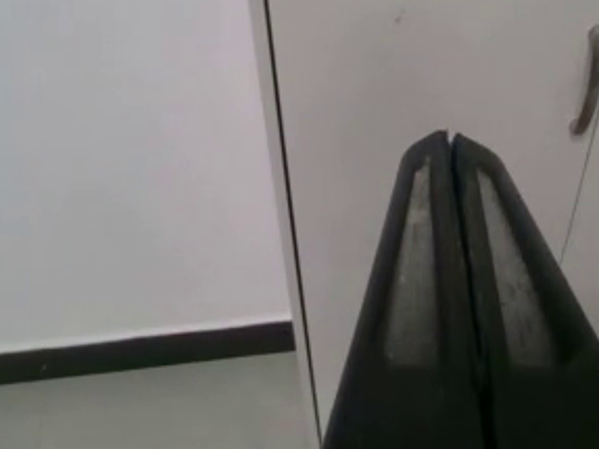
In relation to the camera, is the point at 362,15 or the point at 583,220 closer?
the point at 362,15

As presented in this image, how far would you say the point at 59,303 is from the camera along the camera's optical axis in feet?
3.41

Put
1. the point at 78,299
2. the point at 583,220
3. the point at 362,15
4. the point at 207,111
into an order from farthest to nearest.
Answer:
the point at 78,299 > the point at 207,111 > the point at 583,220 > the point at 362,15

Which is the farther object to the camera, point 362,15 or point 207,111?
point 207,111

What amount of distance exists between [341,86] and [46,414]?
0.84 meters

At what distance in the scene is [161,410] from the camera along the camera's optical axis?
108.5cm

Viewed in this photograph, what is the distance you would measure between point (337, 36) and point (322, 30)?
0.034 ft

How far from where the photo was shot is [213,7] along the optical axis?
72.5 cm

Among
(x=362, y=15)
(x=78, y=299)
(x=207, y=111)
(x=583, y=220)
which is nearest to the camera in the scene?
(x=362, y=15)

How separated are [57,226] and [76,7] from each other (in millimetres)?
316

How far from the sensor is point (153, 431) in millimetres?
1068

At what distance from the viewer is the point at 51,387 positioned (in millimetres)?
1130

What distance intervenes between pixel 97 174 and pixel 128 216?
75mm

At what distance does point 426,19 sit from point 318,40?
0.07 m

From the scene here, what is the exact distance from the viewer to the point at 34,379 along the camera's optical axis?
1131 millimetres

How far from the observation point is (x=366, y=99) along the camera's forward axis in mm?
468

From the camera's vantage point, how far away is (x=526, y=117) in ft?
1.63

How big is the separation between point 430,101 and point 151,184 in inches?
19.58

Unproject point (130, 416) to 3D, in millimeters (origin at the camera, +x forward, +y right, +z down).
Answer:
(1086, -246, 285)

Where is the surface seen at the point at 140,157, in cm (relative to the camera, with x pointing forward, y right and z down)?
(85.8, -18.7, -8.2)

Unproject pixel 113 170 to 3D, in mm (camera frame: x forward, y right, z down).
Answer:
(870, -221, -68)

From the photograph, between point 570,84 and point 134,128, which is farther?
point 134,128

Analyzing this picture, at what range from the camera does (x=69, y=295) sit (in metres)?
1.03
